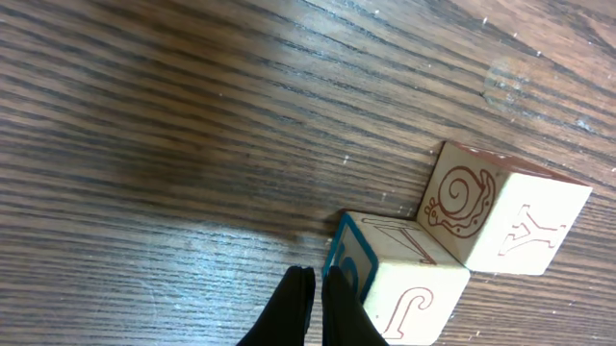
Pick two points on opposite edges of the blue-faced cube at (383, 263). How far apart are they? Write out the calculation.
Actual size ≈ 4.3 cm
Edge pixels: (340, 223), (445, 322)
Size in the image = √((445 - 340)² + (322 - 223)²) = 144 px
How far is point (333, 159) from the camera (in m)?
0.100
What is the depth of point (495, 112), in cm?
10.6
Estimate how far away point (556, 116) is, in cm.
11.2
